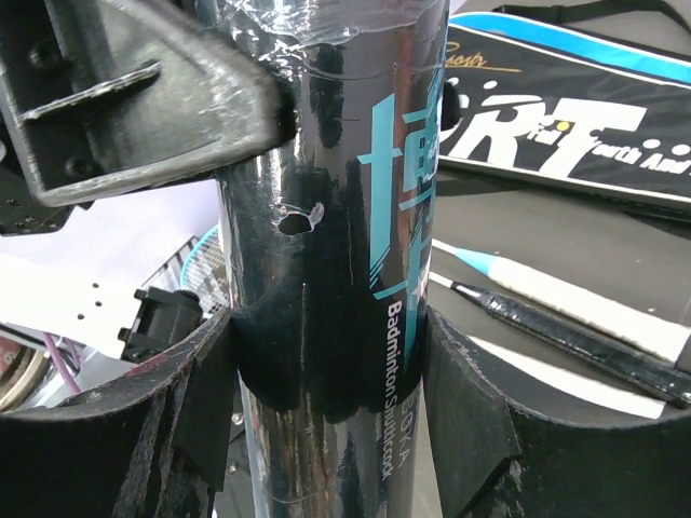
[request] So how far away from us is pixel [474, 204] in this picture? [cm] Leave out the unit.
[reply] 48.6
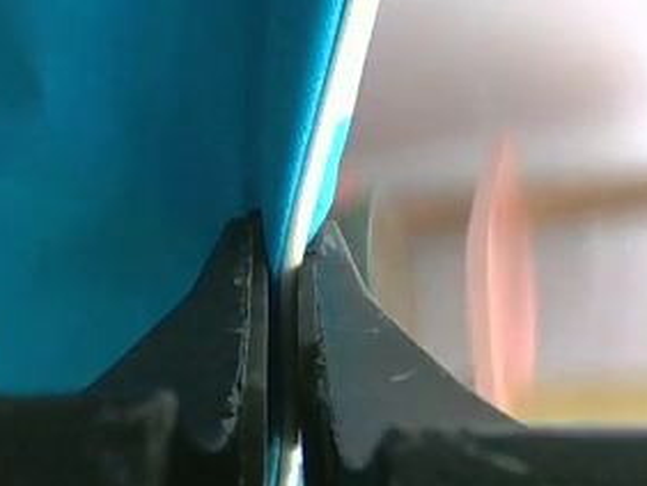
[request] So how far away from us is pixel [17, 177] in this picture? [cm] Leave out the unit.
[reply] 15.5
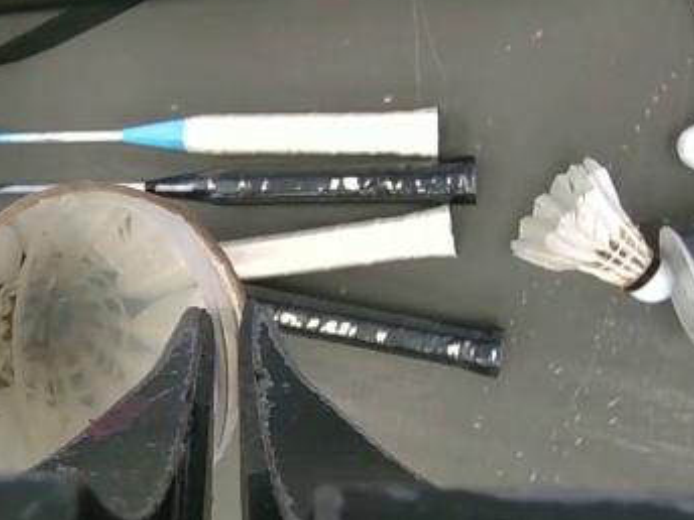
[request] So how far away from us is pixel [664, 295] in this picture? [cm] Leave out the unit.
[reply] 46.0
